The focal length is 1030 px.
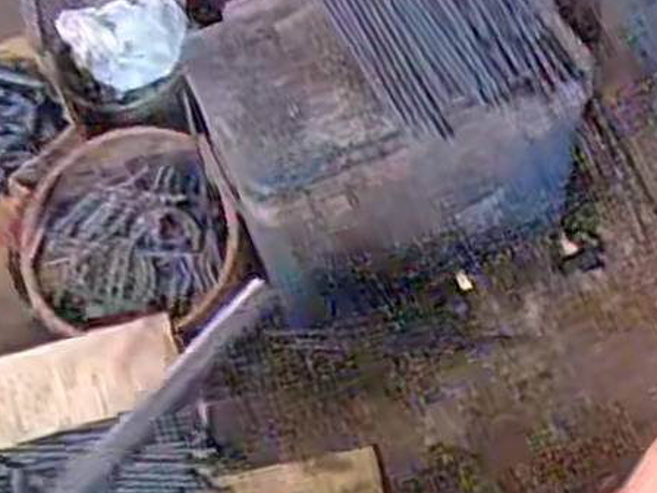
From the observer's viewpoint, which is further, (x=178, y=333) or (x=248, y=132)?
(x=178, y=333)

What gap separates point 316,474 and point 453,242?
371 millimetres

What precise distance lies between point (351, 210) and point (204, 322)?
263 millimetres

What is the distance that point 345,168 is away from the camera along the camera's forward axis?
4.185ft

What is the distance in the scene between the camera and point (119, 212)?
4.756 feet

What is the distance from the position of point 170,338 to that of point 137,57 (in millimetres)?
512

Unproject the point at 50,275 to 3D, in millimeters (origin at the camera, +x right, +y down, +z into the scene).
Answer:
(-373, 38, 1464)

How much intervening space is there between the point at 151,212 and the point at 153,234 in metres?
0.031

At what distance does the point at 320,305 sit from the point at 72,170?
407 millimetres

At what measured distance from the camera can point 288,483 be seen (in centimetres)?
143.9

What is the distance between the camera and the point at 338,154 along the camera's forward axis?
49.72 inches

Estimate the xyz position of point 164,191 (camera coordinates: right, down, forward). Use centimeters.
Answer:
(-22.2, -7.7, 145.9)

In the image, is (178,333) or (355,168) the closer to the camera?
(355,168)

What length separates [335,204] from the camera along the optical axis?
1.311 metres

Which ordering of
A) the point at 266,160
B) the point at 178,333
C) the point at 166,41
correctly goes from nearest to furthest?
1. the point at 266,160
2. the point at 178,333
3. the point at 166,41

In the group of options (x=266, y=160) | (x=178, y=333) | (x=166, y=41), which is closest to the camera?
(x=266, y=160)

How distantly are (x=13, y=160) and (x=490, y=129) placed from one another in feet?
2.296

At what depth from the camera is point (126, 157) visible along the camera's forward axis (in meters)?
1.506

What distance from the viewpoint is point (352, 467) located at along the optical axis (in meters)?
1.435

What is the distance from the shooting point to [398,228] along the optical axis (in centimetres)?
138.1

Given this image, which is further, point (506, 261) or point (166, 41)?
point (166, 41)

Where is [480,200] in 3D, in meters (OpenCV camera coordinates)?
(0.209, -0.064, 1.398)

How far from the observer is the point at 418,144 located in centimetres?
129.0
